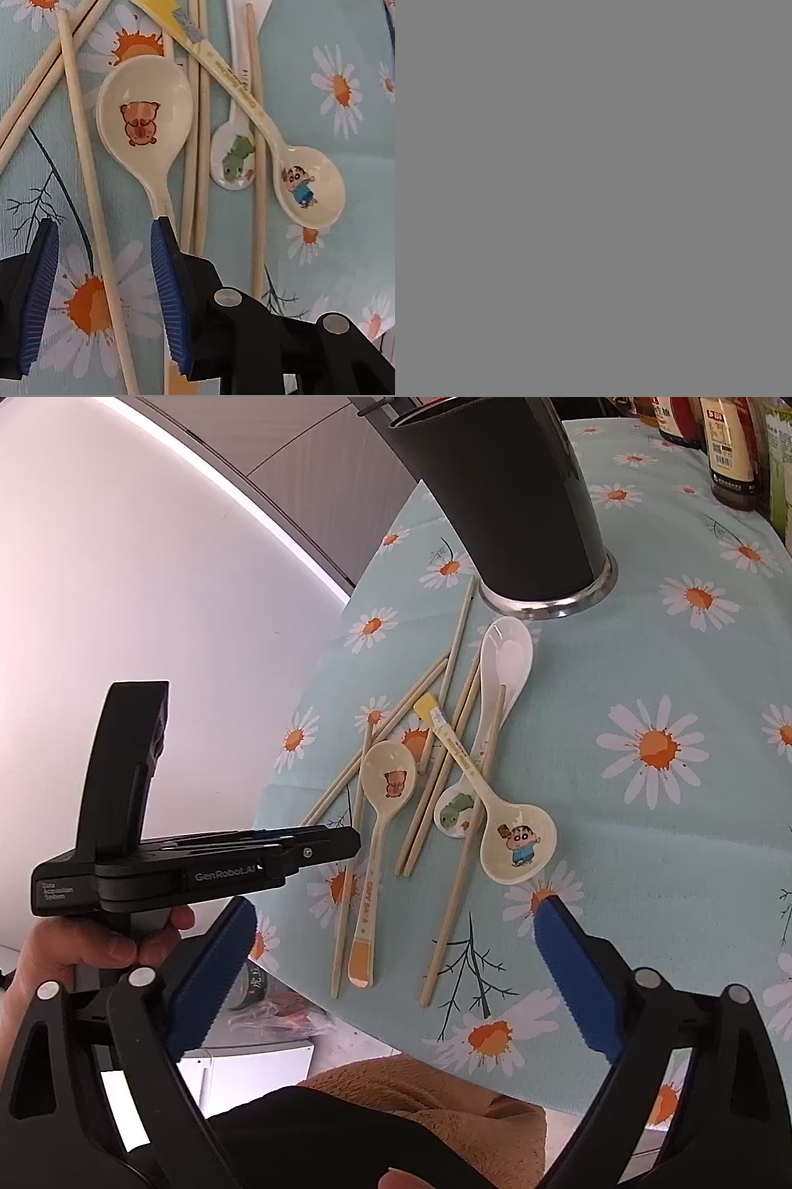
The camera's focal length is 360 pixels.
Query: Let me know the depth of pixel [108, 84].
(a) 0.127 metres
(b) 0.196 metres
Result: a
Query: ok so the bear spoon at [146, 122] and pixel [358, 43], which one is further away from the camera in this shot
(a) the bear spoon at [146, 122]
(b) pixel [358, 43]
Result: b
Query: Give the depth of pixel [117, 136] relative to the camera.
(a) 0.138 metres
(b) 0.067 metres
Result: a
